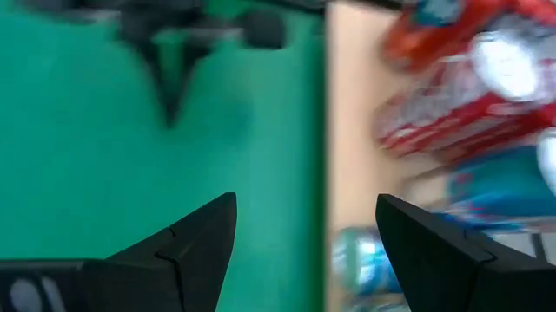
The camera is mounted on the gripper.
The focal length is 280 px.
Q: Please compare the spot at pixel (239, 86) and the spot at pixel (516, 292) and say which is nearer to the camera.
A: the spot at pixel (516, 292)
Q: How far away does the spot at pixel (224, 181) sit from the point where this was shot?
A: 0.287 meters
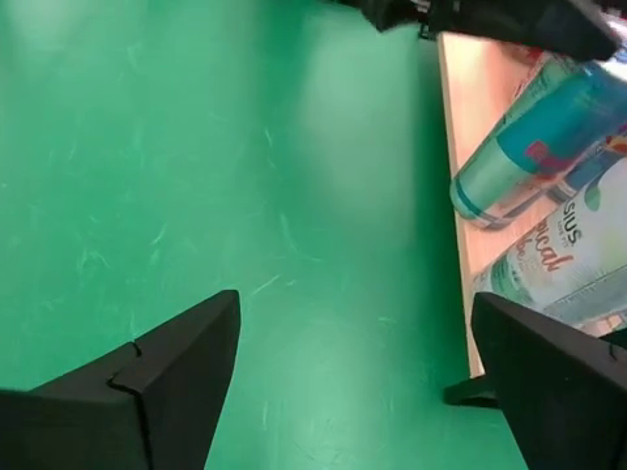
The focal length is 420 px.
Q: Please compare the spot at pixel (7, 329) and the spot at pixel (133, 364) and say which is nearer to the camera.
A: the spot at pixel (133, 364)
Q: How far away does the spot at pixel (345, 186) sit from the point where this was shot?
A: 0.364 meters
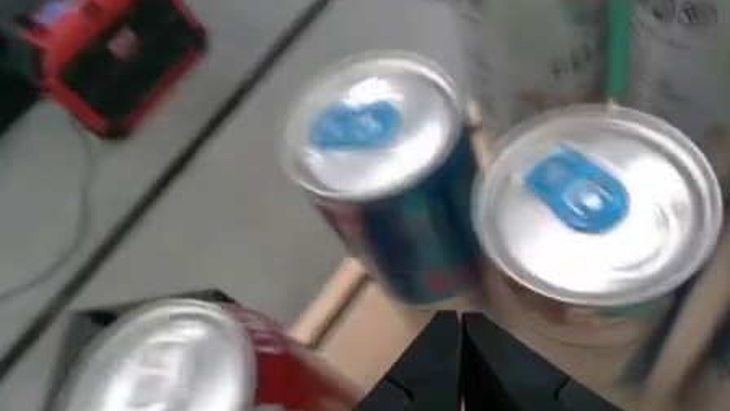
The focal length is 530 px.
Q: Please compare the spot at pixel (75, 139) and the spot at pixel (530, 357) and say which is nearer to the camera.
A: the spot at pixel (530, 357)
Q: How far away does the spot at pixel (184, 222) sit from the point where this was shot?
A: 1.594 meters
